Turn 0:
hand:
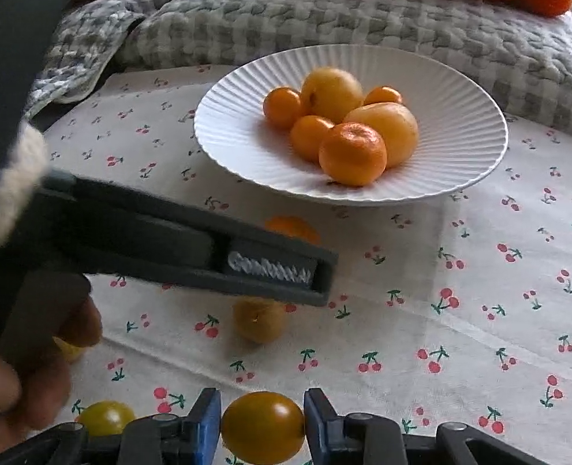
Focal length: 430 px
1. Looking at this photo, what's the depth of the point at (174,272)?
Roughly 3.8 in.
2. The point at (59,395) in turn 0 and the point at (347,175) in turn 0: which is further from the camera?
The point at (347,175) in turn 0 sits farther back.
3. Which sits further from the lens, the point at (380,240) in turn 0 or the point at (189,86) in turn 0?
The point at (189,86) in turn 0 is the more distant one.
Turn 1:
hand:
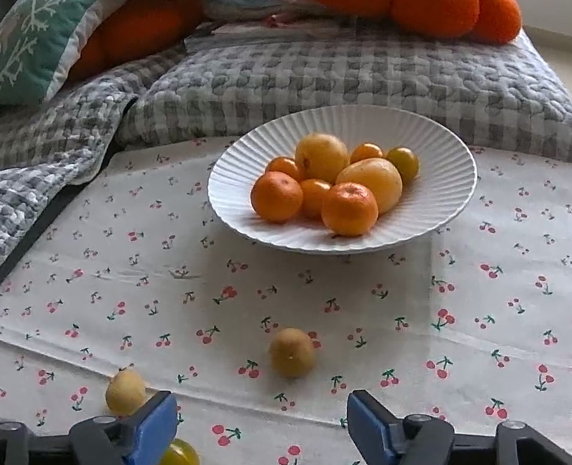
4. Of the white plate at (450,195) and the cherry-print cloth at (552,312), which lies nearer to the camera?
The cherry-print cloth is in front.
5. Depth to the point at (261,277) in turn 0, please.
Depth: 4.5 in.
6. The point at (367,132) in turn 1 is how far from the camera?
I'd estimate 15.6 in.
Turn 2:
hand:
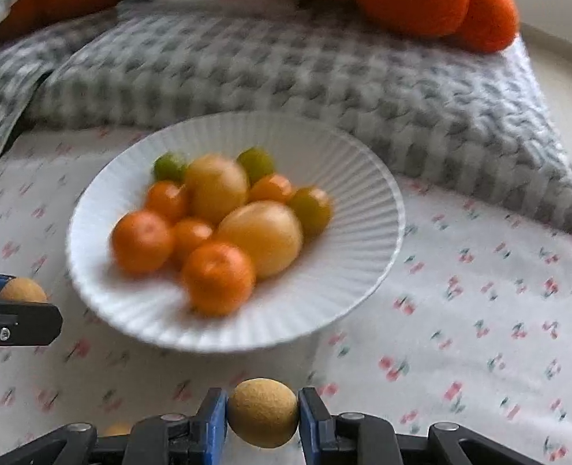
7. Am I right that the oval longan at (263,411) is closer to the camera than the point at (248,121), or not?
yes
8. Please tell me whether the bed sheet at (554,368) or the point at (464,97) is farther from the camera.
The point at (464,97) is more distant.
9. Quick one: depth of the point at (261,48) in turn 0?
I'd say 16.0 in.
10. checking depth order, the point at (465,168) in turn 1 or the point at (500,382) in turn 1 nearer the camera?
The point at (500,382) in turn 1, I think.
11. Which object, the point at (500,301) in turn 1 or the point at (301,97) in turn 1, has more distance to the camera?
The point at (301,97) in turn 1, it's more distant.
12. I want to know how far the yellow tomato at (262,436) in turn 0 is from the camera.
That's 4.6 in.
